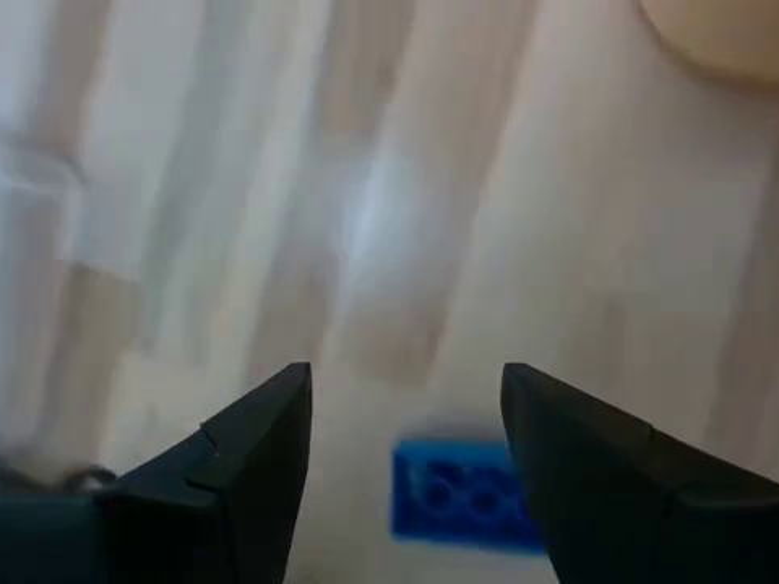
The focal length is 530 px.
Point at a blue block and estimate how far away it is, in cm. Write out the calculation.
Pixel: (463, 497)
Opposite edges: (467, 545), (470, 438)
Apparent size = sqrt((470 - 467)^2 + (545 - 438)^2) = 107 px
Real size ≈ 3.7 cm
Distance from the camera = focal length * real size / apparent size = 530 * 3.7 / 107 = 18.3 cm
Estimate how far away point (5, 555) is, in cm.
3.6
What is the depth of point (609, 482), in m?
0.065
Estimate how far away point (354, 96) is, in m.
0.199
